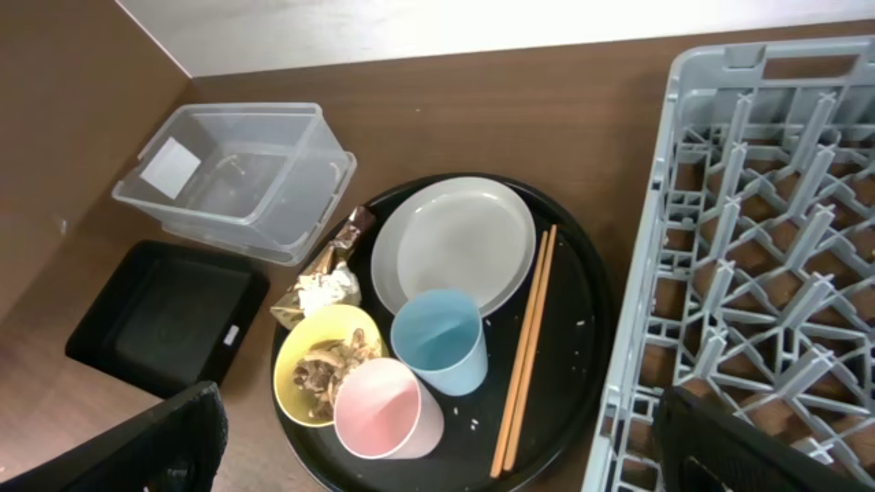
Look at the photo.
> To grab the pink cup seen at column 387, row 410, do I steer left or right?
left
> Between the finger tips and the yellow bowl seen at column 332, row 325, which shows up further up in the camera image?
the yellow bowl seen at column 332, row 325
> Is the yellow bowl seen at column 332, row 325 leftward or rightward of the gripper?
left
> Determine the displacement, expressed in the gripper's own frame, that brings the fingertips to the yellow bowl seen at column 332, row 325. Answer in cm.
left: 10.8, then down: 20.1, then forward: 31.7
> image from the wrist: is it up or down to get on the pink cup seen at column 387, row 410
down
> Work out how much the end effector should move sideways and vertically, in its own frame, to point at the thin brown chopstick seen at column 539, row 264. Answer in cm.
right: 10.4, then down: 13.3
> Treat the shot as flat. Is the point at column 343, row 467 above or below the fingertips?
below
